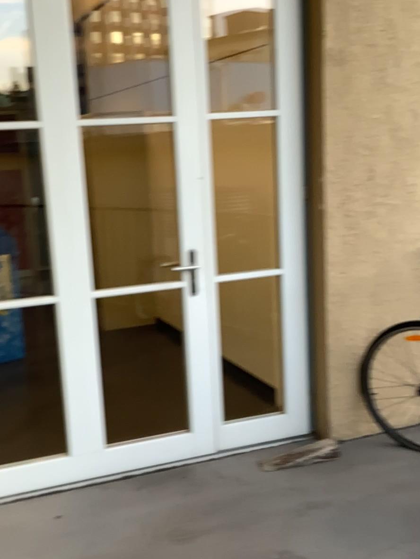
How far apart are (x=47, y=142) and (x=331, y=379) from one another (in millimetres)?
1846

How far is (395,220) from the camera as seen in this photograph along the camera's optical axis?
390cm

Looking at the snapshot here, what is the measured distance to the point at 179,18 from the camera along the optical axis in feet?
11.5

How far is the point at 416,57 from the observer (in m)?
3.80

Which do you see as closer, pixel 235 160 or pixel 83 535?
pixel 83 535

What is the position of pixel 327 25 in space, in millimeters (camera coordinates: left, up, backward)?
(-553, 1197, -3612)

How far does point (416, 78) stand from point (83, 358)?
2.14 m

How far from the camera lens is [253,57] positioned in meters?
4.68

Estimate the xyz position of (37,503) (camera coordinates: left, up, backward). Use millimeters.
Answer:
(787, -1020, -3428)

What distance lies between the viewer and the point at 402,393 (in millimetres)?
4052

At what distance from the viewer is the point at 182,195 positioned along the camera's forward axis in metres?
3.63

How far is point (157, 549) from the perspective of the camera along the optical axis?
2981 mm

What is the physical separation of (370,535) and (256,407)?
1599 millimetres

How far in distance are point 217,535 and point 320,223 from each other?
160cm

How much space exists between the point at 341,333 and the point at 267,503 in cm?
100

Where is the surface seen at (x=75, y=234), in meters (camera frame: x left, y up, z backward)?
(0.61, 0.20, -3.43)

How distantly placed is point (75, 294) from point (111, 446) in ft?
2.67

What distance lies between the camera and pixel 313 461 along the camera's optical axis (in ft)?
12.2

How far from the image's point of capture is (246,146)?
16.0ft
